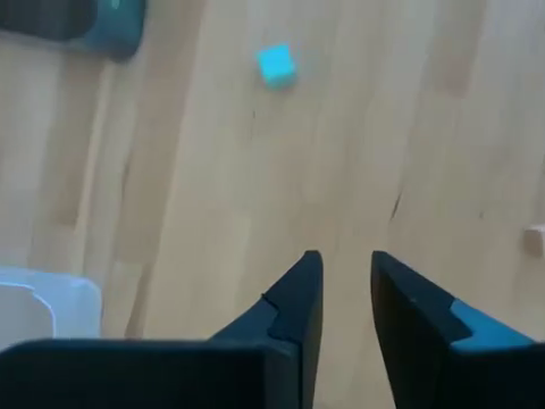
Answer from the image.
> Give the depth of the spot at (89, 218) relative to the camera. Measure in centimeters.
42.0cm
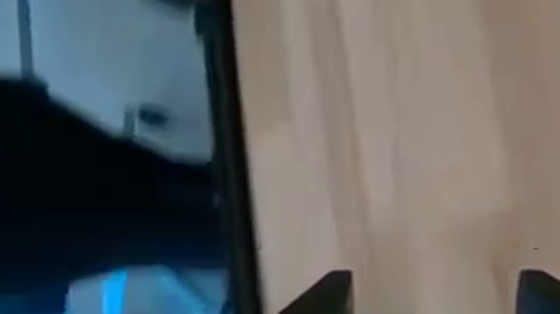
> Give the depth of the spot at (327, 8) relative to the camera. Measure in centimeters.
42.8cm
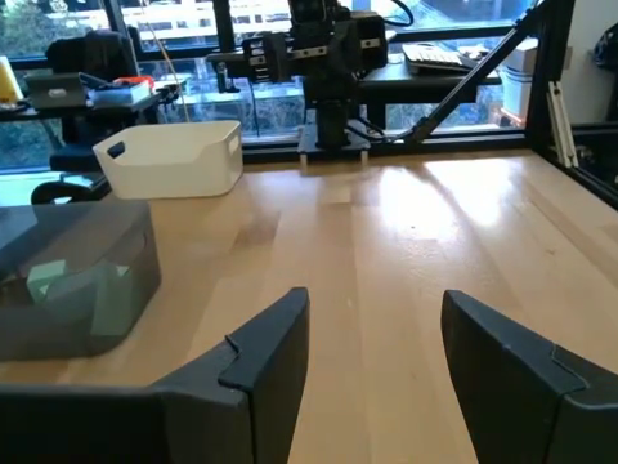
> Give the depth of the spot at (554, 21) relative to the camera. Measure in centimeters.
61.1cm
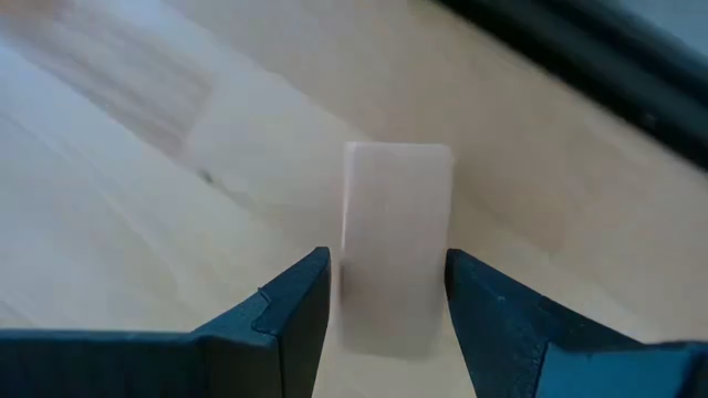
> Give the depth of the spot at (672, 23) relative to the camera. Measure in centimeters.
12.7cm
